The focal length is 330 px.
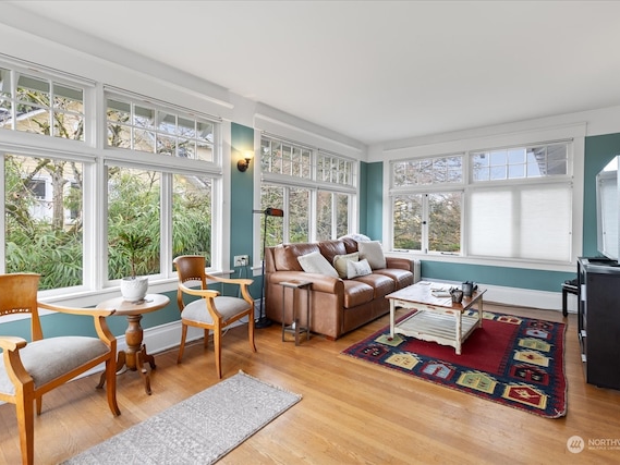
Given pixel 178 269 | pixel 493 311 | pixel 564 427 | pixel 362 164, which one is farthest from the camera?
pixel 362 164

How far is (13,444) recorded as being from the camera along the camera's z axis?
1.80m

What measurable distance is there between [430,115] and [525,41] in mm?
1900

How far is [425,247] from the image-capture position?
18.4 feet

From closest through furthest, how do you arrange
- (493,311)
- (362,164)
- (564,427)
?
(564,427)
(493,311)
(362,164)

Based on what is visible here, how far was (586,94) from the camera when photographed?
3760 mm

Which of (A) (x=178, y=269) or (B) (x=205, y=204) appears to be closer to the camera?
(A) (x=178, y=269)

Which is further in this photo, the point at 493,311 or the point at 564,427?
the point at 493,311

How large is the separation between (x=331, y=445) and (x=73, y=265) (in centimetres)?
242

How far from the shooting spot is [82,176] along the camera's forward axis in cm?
271

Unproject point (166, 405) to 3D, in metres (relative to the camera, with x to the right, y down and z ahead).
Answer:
(-0.97, 1.16, 2.19)

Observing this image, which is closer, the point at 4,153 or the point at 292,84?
the point at 4,153

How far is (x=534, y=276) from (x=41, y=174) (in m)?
5.77

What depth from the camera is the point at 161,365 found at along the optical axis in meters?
2.80

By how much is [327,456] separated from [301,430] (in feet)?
0.84

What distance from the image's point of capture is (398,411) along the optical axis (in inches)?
85.3

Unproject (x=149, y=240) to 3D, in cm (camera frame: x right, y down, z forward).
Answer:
(-155, 7, 316)

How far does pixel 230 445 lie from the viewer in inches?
70.9

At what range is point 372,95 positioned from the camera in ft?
12.5

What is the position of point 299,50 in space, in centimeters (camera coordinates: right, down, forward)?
(-9, -155, 280)

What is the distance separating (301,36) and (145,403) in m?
2.92

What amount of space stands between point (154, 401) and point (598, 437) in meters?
2.75

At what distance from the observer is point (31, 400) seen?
1550 millimetres
